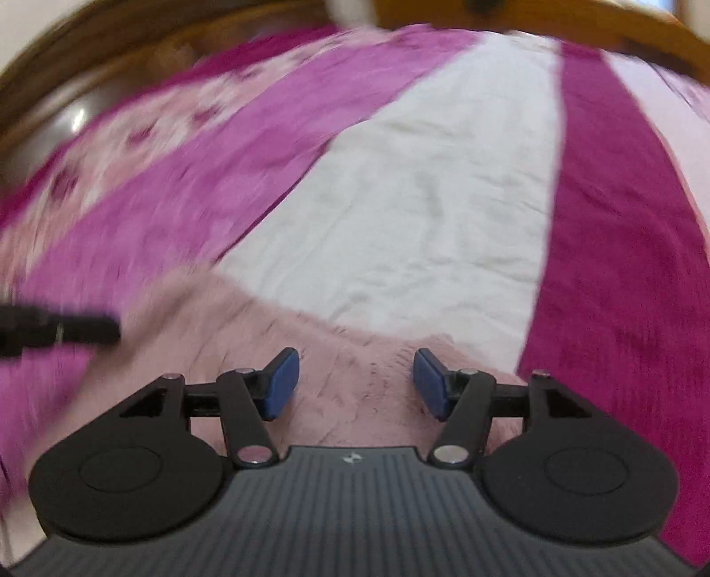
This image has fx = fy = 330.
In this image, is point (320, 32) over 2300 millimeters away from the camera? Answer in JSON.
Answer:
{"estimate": false}
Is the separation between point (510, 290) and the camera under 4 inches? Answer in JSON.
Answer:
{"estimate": false}
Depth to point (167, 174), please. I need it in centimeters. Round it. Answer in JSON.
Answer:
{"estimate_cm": 52}
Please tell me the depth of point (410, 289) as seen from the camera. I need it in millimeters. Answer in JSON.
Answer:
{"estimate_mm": 249}
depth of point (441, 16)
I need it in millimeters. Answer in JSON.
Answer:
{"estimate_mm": 1593}
